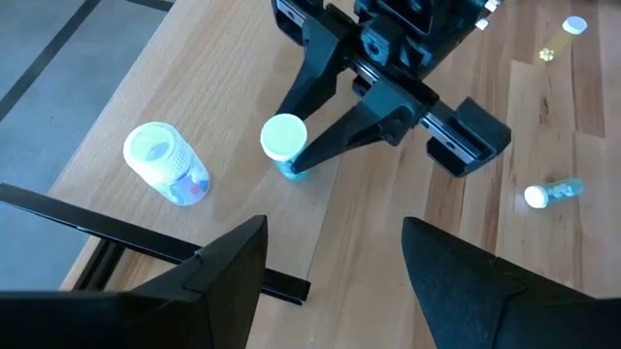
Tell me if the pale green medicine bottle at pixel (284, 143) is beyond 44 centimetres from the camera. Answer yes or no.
No
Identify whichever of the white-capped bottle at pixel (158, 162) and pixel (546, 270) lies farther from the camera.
Pixel (546, 270)
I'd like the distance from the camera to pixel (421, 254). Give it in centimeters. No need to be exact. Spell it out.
Nine centimetres
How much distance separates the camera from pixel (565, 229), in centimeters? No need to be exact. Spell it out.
Thirty-eight centimetres
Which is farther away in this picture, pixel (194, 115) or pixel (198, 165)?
Pixel (194, 115)
